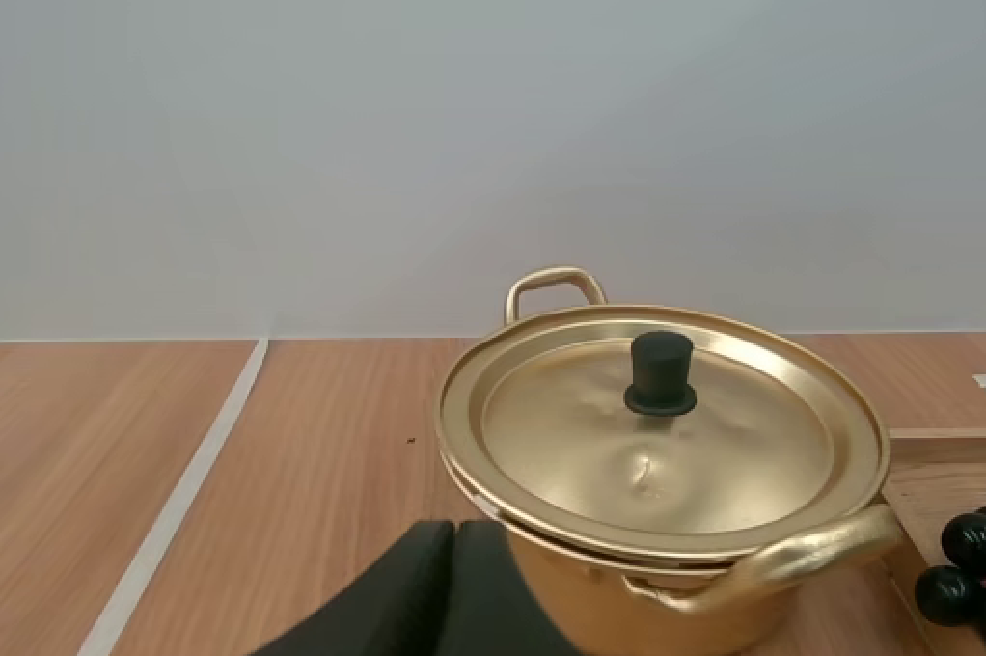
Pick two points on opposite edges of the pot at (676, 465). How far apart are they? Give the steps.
Actual size: about 18.8 cm
Edges: (540, 270), (785, 617)
Size in pixels = sqrt((785 - 540)^2 + (617 - 270)^2) = 425 px
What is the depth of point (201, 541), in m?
0.333
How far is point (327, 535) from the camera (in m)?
0.336
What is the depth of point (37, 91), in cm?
41.4
